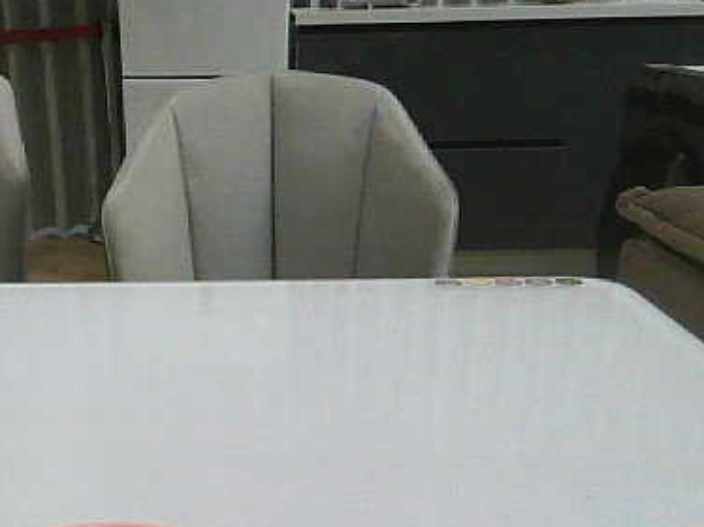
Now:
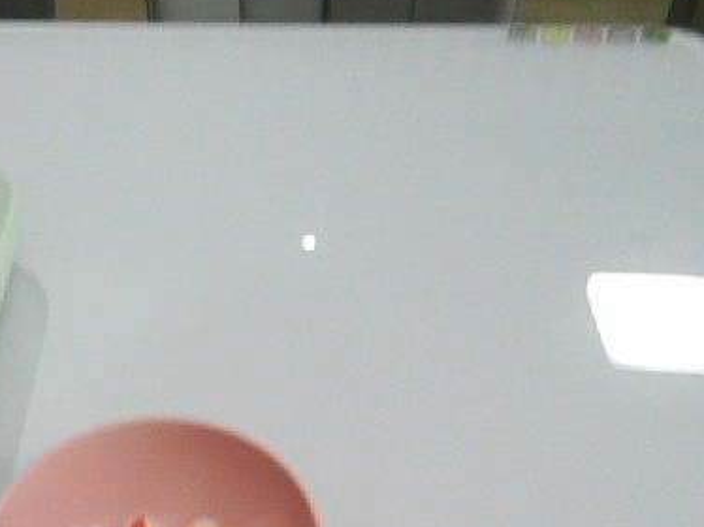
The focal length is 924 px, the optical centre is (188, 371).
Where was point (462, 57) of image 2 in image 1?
[394, 298]
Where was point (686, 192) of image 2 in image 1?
[616, 383]
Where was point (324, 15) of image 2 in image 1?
hidden
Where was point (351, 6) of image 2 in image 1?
hidden
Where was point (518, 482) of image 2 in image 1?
out of view
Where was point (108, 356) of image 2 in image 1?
[56, 518]
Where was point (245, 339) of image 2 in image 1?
[198, 501]
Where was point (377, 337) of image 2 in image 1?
[332, 496]
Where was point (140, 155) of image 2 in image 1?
[96, 367]
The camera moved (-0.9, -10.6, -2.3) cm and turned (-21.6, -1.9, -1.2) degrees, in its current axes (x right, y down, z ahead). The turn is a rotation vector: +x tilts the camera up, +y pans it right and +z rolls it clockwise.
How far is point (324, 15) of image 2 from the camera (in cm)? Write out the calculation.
Same point in image 1: hidden, so can't triangulate
Estimated depth ≈ 126.3 cm
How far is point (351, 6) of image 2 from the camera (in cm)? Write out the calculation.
Same point in image 1: hidden, so can't triangulate
Estimated depth ≈ 124.0 cm
